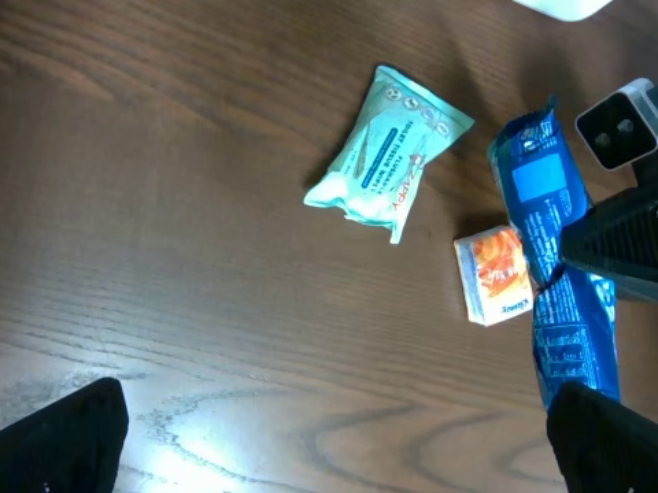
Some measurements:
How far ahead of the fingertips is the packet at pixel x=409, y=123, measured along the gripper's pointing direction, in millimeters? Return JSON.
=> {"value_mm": 260}
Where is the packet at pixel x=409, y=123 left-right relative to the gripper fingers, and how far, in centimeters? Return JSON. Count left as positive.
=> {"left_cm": -5.4}
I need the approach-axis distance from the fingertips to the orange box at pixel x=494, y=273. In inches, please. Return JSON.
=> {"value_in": 9.7}
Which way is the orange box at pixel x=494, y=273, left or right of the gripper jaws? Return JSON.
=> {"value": "right"}
